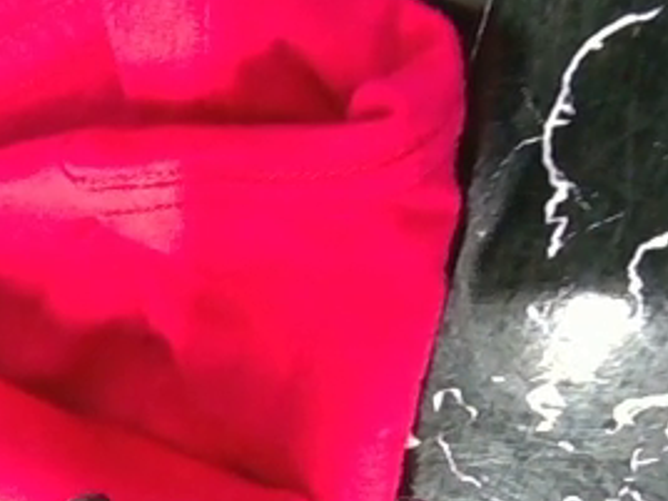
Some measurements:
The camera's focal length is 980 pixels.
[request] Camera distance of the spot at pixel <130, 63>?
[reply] About 6.1 inches from the camera.
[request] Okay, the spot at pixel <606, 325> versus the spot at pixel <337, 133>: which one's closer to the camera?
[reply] The closer one is the spot at pixel <337, 133>.
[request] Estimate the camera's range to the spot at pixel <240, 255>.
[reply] 6.2 inches, roughly.
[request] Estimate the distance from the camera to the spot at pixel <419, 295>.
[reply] The camera is 6.2 inches from the spot at pixel <419, 295>.
